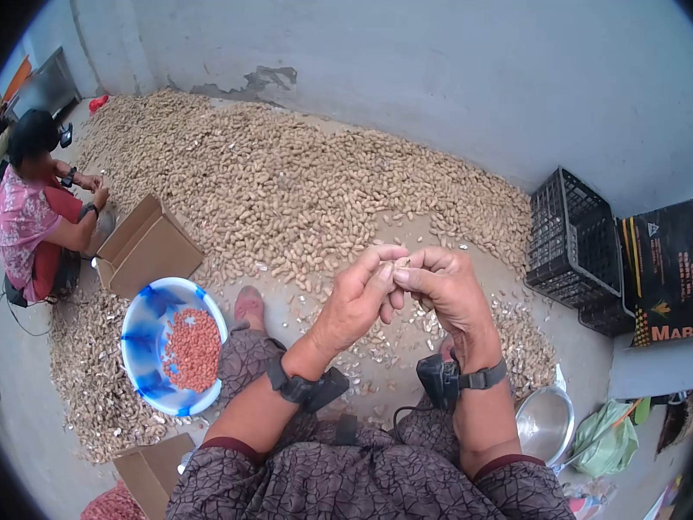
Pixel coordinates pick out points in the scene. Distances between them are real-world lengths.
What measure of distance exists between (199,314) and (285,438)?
1.709 ft

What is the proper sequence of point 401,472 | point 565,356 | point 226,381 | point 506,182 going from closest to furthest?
point 401,472
point 226,381
point 565,356
point 506,182

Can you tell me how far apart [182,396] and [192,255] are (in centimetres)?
41.7

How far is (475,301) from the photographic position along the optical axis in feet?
0.79

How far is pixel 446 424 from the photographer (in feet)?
1.04

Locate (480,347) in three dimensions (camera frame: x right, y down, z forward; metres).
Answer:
(0.139, 0.091, 0.242)

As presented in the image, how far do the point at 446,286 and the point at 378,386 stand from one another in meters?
0.53

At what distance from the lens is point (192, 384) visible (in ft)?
2.00

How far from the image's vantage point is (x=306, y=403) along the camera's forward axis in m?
0.30

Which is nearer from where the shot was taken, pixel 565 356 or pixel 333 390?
pixel 333 390

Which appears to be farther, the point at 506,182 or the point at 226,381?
the point at 506,182

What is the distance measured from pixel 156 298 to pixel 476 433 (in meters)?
0.79

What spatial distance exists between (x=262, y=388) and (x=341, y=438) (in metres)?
0.17

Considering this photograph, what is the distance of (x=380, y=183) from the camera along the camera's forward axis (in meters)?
0.88

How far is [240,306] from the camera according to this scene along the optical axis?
0.68 m

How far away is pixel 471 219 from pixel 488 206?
116mm

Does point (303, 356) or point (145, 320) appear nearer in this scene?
point (303, 356)

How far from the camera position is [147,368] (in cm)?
54.6

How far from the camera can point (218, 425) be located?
0.800 feet

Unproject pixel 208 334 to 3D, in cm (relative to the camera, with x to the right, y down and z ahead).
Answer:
(-39.7, 21.0, 66.7)

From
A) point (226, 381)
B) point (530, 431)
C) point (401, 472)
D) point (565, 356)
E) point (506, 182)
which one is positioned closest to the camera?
point (401, 472)

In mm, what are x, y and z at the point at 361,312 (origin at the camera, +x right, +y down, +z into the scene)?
(14, 49, 248)

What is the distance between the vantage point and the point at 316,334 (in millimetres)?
263
